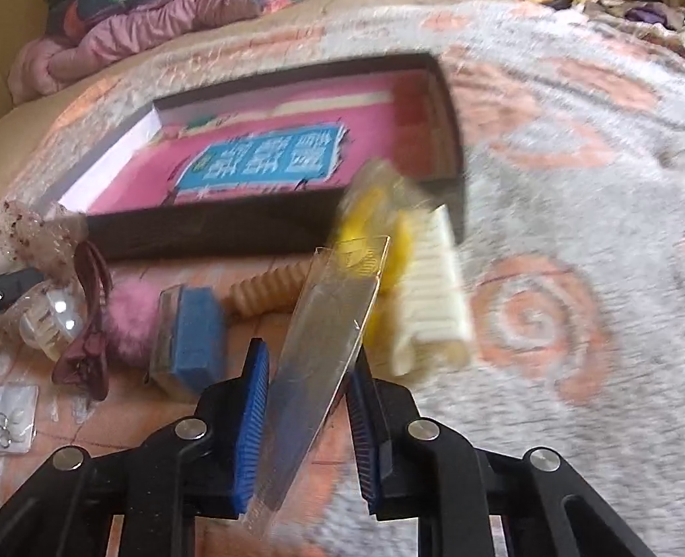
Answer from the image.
> How far does the camera sit from the spot at column 87, row 243?
A. 21 centimeters B. 41 centimeters
A
> What depth would a depth sensor at the camera report for the spot at column 218, row 30?
A. 30 centimeters B. 54 centimeters C. 99 centimeters D. 16 centimeters
C
> Let me know the depth of the comb at column 431, row 300.
A. 14 centimeters B. 23 centimeters C. 8 centimeters
A
> Quick one: the spot at column 254, row 160 nearer the lens than the bed at column 639, row 226?
A. Yes B. No
B
> From the camera's viewpoint, is the pompom at column 131, row 312 closer in than the spot at column 241, row 6?
A. Yes B. No
A
> what depth is the spot at column 536, row 342 at
A. 3 centimeters B. 2 centimeters C. 7 centimeters D. 15 centimeters
D
> How far would I have to move to get from the bed at column 639, row 226 to the spot at column 241, row 6 in a straight line?
A. 84 centimeters B. 121 centimeters
B
> What distance is there between the comb at column 431, row 300 and the pompom at column 131, row 312?
A. 6 centimeters B. 3 centimeters C. 12 centimeters
C
